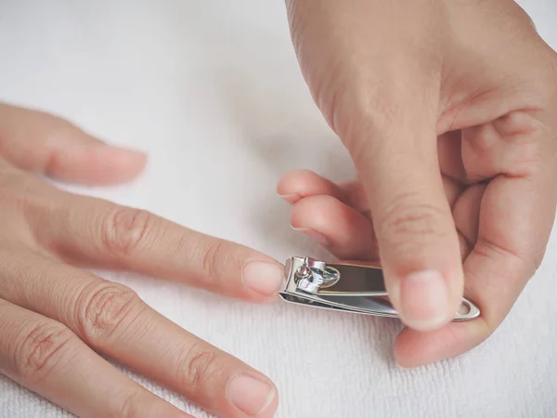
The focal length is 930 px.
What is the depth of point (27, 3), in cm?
37.0
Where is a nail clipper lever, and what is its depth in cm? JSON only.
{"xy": [344, 289], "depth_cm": 25.7}
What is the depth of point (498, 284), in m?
0.260
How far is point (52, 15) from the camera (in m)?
0.366
